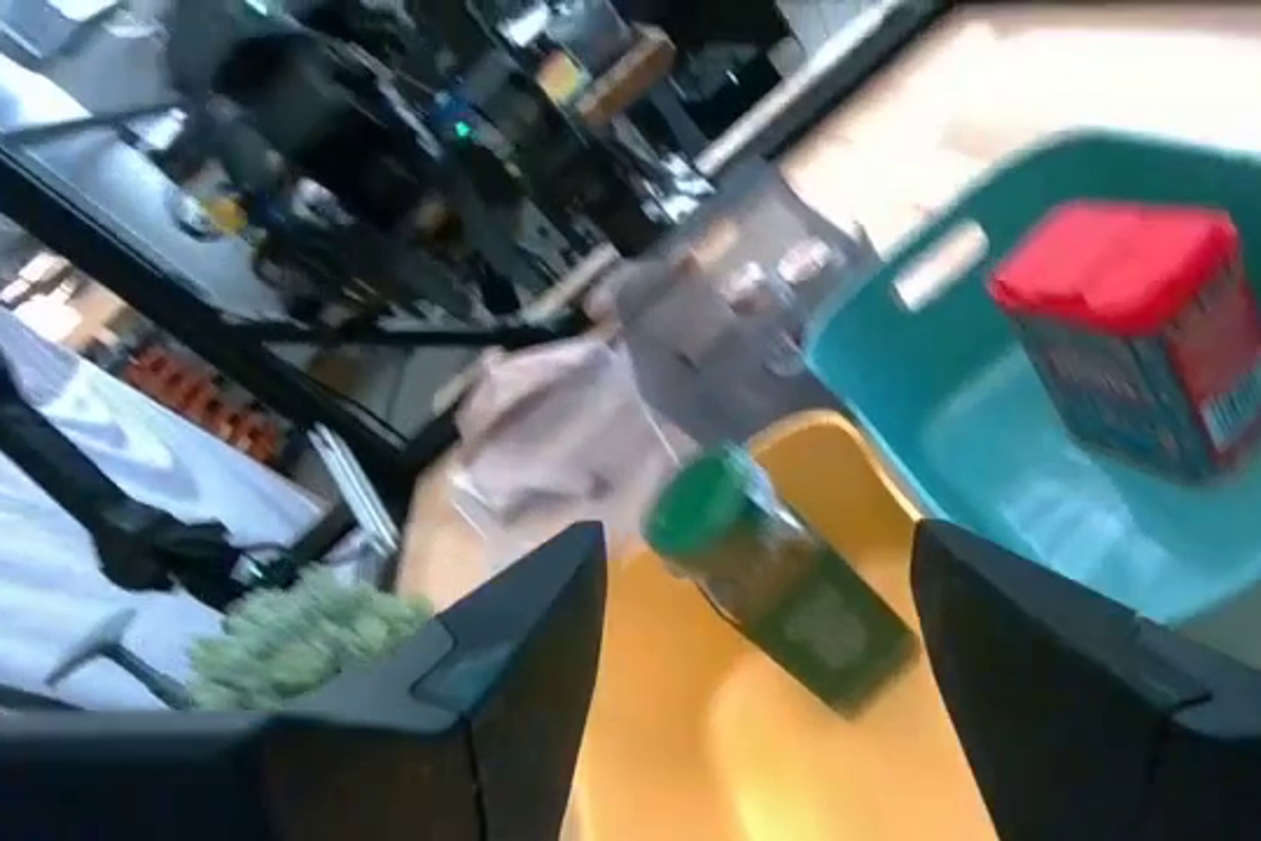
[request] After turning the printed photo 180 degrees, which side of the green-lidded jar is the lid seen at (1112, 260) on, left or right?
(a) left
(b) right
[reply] a
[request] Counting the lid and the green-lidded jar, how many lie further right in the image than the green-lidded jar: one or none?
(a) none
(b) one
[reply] b
